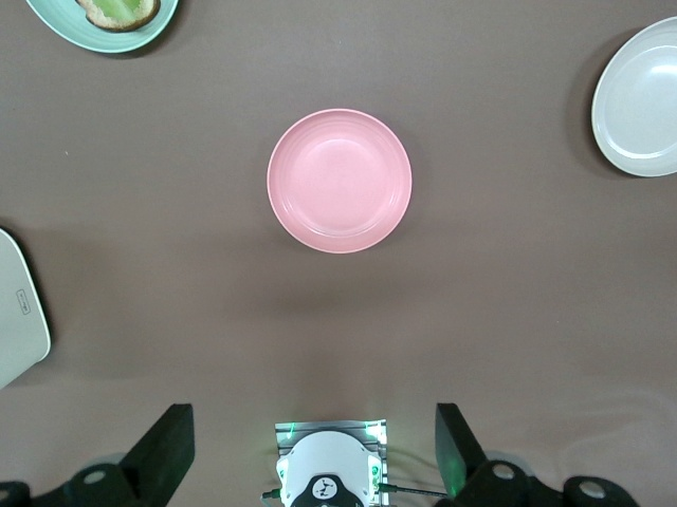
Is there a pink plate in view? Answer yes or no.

Yes.

